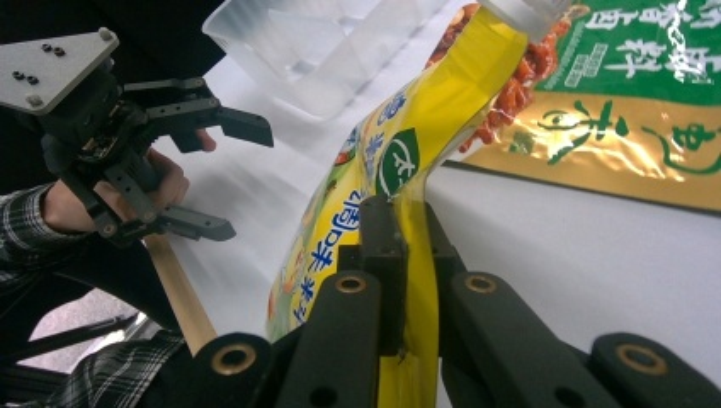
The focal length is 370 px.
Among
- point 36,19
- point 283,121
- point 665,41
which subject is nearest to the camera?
point 665,41

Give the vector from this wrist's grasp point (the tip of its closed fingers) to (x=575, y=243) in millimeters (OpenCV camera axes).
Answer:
(98, 13, 70)

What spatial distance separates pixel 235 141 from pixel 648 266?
0.35 meters

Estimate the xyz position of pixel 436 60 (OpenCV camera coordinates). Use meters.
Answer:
(0.062, -0.116, 0.299)

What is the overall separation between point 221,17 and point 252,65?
0.246 ft

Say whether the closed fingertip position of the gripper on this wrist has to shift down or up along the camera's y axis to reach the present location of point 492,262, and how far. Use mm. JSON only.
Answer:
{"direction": "down", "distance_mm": 25}

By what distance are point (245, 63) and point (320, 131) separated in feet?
0.33

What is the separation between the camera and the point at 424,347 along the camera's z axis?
0.240 feet

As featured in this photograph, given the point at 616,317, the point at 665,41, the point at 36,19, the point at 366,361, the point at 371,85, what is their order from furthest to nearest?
the point at 36,19 > the point at 371,85 > the point at 665,41 > the point at 616,317 > the point at 366,361

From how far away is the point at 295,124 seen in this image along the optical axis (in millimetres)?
350

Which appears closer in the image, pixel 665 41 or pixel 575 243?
pixel 575 243

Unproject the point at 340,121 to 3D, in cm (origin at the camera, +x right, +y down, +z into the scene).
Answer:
(-1.6, -7.1, 32.1)

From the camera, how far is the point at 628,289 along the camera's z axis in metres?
0.16

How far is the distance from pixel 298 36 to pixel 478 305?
1.329 feet

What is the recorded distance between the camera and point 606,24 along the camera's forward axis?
0.23m

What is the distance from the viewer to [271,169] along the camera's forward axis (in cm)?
33.0

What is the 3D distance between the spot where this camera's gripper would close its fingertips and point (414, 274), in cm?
3.6

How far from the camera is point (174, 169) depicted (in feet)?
0.99

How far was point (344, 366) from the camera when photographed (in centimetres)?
5.1

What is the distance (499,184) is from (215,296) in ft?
0.70

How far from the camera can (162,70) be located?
117.5 centimetres

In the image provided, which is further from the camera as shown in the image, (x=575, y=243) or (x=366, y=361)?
(x=575, y=243)

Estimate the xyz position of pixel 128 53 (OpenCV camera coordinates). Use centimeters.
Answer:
(-69.5, -45.1, 110.2)

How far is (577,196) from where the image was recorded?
19.4 cm

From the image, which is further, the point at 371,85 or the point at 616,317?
the point at 371,85

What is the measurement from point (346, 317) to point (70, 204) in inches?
12.06

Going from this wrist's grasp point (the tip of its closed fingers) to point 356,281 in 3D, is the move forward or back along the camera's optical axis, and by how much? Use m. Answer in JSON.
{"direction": "back", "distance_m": 0.041}
